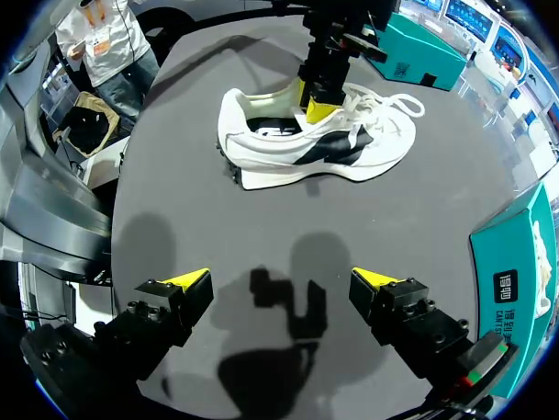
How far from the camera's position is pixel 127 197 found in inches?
10.54

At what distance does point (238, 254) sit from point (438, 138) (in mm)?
435

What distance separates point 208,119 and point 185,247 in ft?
0.743

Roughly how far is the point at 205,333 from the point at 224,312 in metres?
0.042

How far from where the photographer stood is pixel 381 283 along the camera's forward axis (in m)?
0.080

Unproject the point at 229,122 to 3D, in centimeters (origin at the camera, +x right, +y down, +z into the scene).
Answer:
(-5.5, -9.6, 19.5)

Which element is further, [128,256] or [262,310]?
[128,256]

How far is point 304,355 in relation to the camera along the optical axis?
0.616 ft

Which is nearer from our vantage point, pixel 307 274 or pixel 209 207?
pixel 307 274

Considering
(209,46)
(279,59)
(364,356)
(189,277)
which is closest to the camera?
(189,277)

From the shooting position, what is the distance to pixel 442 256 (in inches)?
8.40

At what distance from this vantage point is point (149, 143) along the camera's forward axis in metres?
0.304

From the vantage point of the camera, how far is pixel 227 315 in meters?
0.208

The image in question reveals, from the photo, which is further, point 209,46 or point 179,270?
point 209,46

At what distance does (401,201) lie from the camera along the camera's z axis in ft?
0.808

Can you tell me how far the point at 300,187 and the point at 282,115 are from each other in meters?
0.118

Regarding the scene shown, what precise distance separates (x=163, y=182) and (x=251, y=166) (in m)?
0.159

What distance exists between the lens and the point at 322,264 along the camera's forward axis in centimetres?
22.6

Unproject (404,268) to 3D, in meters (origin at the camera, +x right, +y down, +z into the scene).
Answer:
(0.168, 0.081, 0.215)

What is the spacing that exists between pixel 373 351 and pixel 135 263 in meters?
0.358

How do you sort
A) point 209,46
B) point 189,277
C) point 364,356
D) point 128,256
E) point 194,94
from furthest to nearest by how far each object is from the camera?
point 209,46
point 194,94
point 128,256
point 364,356
point 189,277

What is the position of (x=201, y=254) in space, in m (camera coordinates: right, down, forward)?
(-0.101, 0.058, 0.235)

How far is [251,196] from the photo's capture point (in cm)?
25.9
